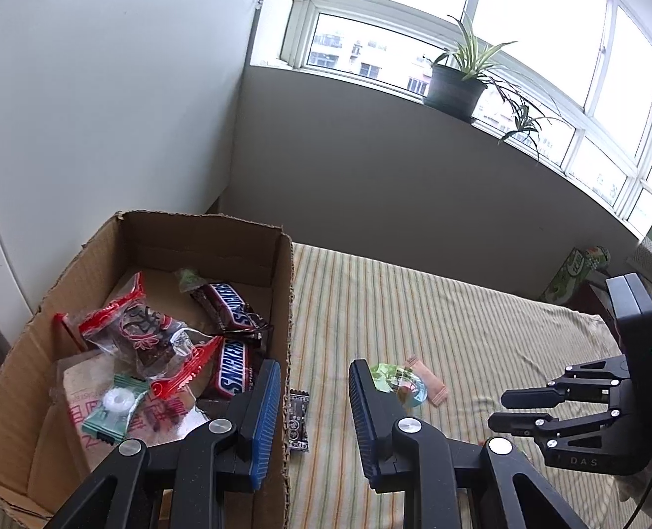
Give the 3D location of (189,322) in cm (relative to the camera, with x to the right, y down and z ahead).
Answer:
(-11.0, 4.5, 22.4)

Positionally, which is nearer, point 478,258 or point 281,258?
point 281,258

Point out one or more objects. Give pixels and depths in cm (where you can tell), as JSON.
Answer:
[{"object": "potted plant", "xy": [455, 86], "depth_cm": 58.0}, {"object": "green carton", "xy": [576, 268]}, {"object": "round green-topped snack", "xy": [399, 381], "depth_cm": 21.2}, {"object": "black packet", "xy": [298, 418], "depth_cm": 18.2}, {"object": "cardboard box", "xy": [280, 278]}]

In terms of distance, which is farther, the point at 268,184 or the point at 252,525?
the point at 268,184

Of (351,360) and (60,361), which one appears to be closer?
(60,361)

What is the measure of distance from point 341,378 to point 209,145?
50.4 cm

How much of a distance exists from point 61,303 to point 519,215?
0.97 m

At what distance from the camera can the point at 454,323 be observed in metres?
0.31

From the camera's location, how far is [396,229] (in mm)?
798

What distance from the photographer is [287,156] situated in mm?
694

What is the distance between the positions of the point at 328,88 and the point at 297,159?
0.19m

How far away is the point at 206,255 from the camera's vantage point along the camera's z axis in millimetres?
264

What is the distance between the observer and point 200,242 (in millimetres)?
257

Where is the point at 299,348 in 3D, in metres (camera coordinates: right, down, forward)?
(-0.022, 0.069, 0.240)

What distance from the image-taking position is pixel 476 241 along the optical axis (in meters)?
0.81

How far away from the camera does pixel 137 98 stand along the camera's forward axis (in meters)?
0.25

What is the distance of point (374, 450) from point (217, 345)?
0.396 ft

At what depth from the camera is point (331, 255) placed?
0.35m
